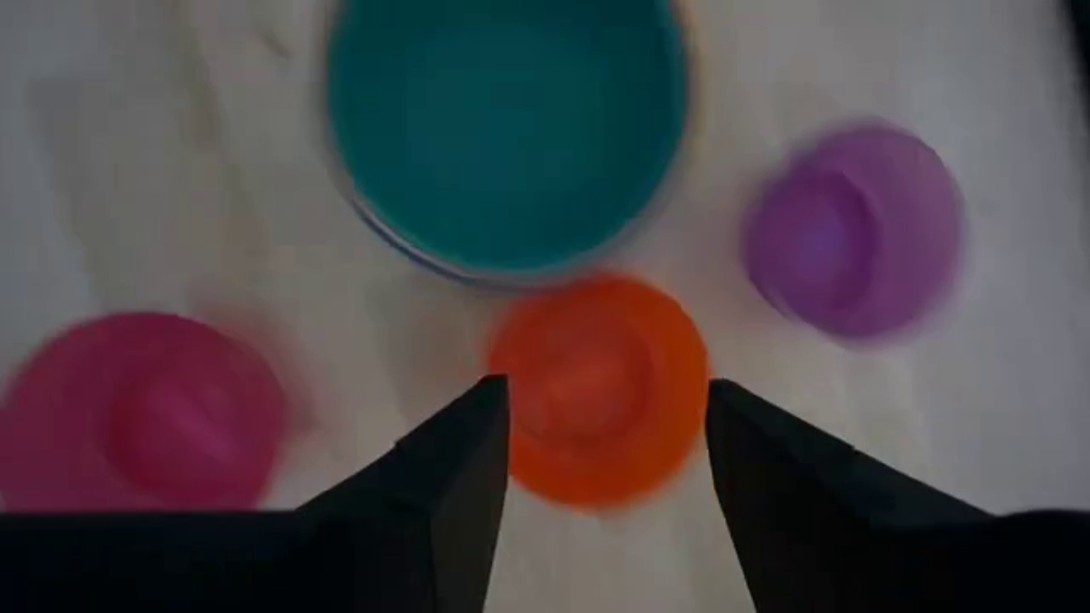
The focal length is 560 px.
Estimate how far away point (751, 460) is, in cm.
8.3
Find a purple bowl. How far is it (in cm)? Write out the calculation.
Pixel: (854, 222)
Endpoints: (790, 165), (932, 307)
Apparent span = √((932 − 790)² + (307 − 165)²) = 201 px
Real span ≈ 11.2 cm
Depth = focal length × real span ÷ apparent span = 560 × 11.2 ÷ 201 = 31.2 cm
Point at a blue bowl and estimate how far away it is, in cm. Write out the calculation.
Pixel: (508, 101)
Endpoints: (331, 142), (678, 142)
Apparent span = 678 − 331 = 347 px
Real span ≈ 14.3 cm
Depth = focal length × real span ÷ apparent span = 560 × 14.3 ÷ 347 = 23.1 cm
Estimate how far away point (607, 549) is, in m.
0.32
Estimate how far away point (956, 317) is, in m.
0.35
